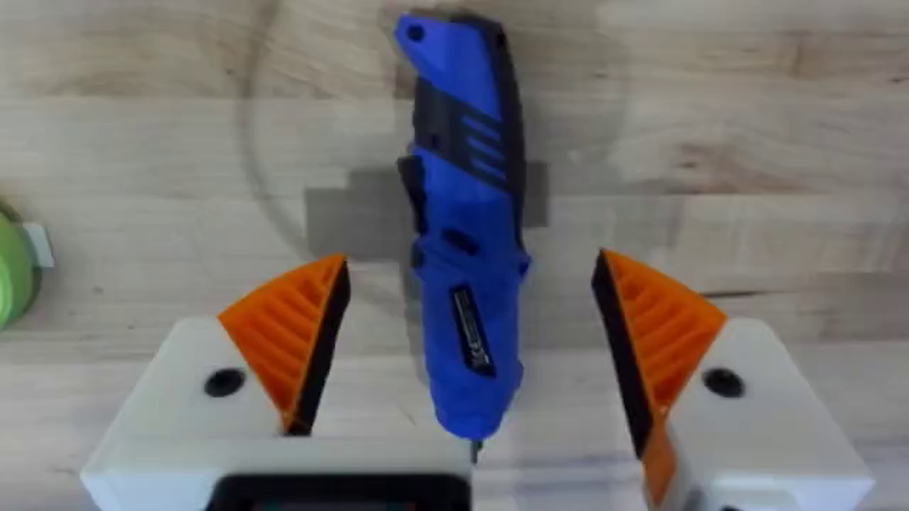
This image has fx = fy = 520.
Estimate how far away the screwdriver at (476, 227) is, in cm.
22.8
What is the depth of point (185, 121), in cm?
23.3
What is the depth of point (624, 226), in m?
0.268
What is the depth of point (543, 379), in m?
0.302
